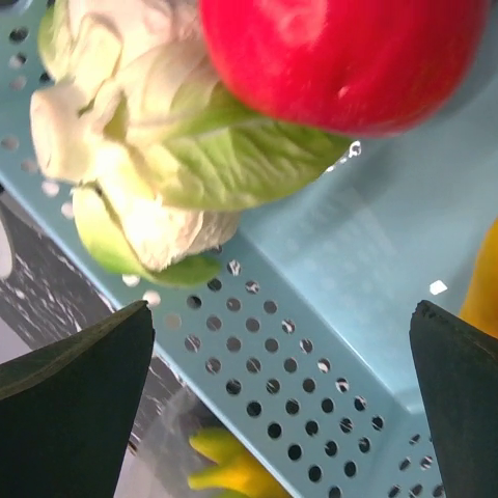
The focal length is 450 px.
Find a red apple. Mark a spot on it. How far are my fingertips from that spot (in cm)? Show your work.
Where the fingertips would meet: at (281, 311), depth ≈ 14.9 cm
Red apple: at (349, 66), depth ≈ 10.0 cm
Ahead = object depth - fingertip depth = 10.0 - 14.9 = -4.9 cm
Right of the fingertips ≈ 1.6 cm
Down from the fingertips ≈ -6.1 cm
Total distance = sqrt(ahead^2 + right^2 + down^2) = sqrt((-4.9)^2 + 1.6^2 + (-6.1)^2) = 8.0 cm
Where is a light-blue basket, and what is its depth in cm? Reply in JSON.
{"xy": [284, 339], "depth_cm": 24.8}
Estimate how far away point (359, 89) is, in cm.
10.3
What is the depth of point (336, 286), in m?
0.24
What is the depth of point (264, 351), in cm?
23.9
